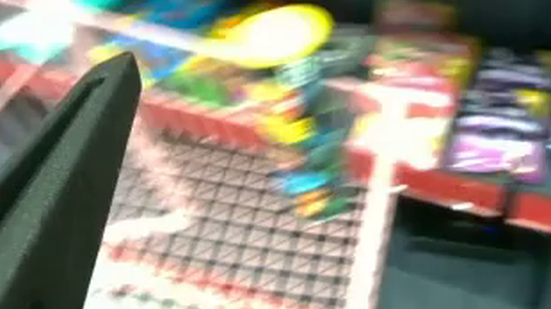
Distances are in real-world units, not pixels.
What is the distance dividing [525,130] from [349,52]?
11.34 inches

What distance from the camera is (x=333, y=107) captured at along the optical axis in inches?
20.08

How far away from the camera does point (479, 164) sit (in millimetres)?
701

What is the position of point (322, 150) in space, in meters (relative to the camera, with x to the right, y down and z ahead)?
(0.044, -0.004, 0.516)

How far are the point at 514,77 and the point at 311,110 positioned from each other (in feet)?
1.457

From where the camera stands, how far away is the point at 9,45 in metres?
0.921

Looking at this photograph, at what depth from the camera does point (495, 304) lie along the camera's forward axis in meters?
1.019

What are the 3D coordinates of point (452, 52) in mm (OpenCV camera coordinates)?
(267, -152, 836)

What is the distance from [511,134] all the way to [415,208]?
399mm

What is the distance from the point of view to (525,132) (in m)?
0.723

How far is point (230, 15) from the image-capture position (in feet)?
3.152

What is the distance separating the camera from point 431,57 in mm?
813

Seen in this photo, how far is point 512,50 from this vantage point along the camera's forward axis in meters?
0.830

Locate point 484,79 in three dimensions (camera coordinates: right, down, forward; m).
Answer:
(0.302, -0.107, 0.800)

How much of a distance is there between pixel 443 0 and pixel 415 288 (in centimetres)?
51.6

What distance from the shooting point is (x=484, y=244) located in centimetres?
105.4
